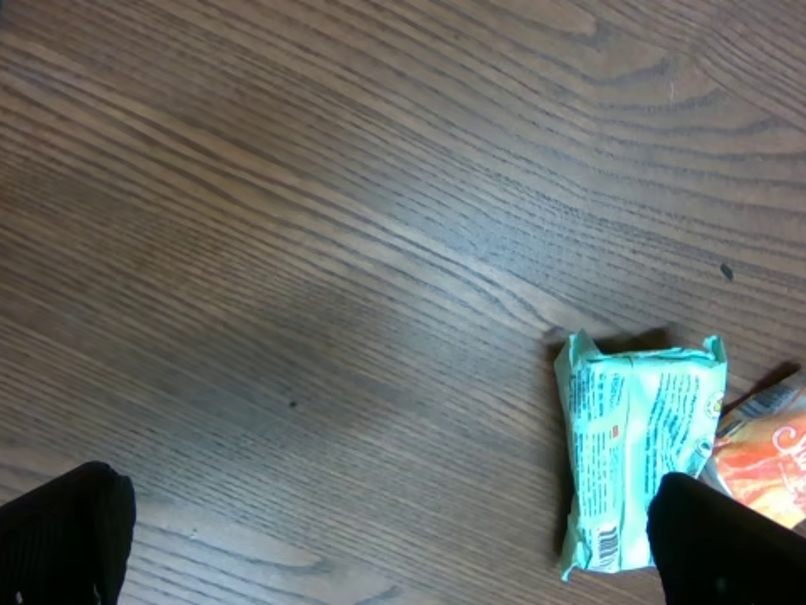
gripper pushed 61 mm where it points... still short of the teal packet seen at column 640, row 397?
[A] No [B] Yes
B
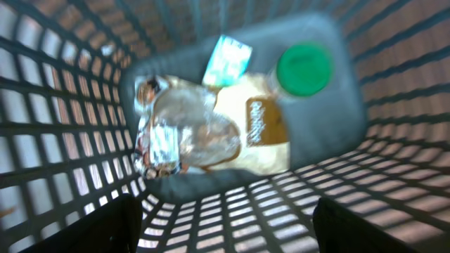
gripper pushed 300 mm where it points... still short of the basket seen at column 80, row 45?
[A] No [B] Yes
A
